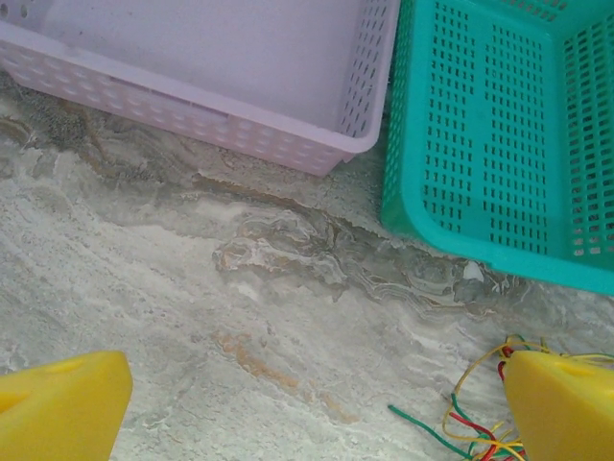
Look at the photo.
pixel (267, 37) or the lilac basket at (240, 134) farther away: pixel (267, 37)
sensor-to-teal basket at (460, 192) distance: 348 mm
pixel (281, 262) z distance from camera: 291 mm
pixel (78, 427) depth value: 76 mm
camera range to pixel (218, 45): 314 mm
